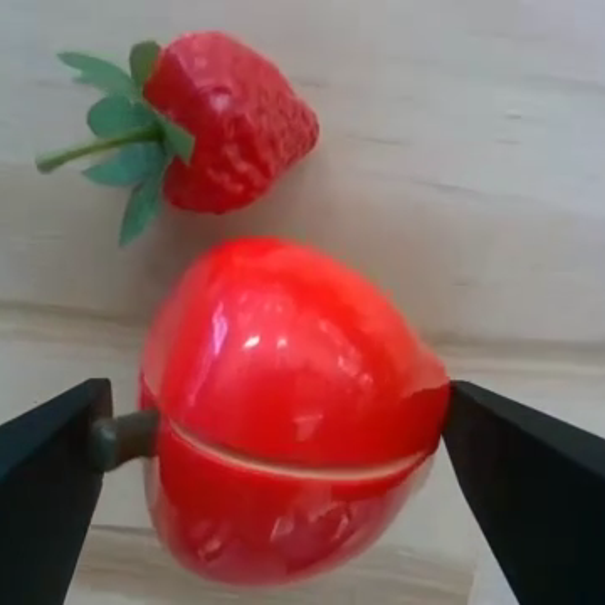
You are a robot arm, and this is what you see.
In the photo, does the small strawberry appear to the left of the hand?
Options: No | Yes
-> Yes
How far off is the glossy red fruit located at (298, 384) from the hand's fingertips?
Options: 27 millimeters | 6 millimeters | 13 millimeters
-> 27 millimeters
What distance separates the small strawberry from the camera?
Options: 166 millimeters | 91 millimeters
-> 91 millimeters
